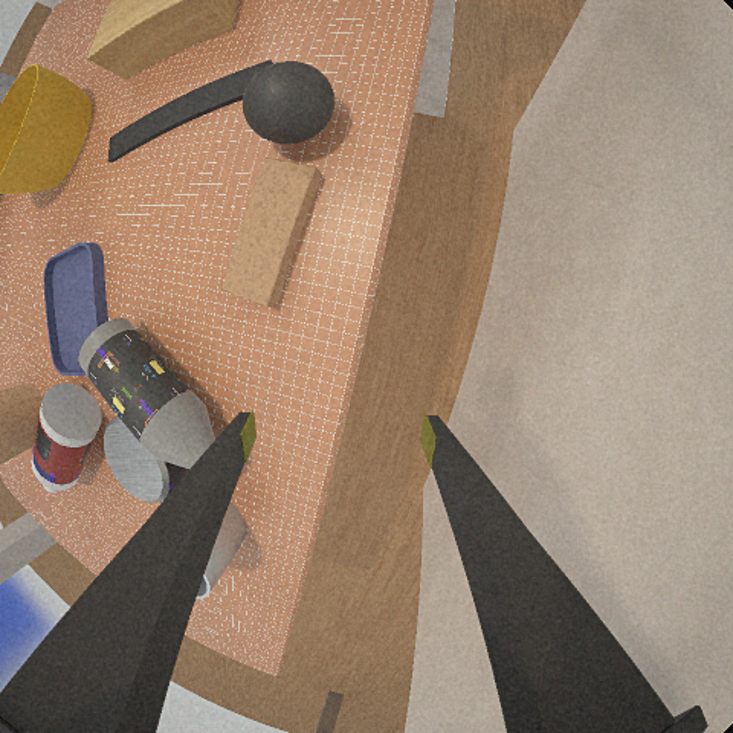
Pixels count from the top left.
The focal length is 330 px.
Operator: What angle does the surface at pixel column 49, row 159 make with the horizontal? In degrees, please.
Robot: 82
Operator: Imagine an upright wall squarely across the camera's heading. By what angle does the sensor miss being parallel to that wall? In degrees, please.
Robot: 75
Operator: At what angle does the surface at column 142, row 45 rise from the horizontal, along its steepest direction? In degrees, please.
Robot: 90
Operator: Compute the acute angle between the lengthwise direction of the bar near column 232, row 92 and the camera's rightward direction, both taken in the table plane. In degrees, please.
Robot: 5
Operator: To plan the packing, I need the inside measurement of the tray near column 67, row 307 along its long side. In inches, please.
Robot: 4.9
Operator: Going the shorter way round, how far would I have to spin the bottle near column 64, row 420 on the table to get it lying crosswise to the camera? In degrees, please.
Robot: 44
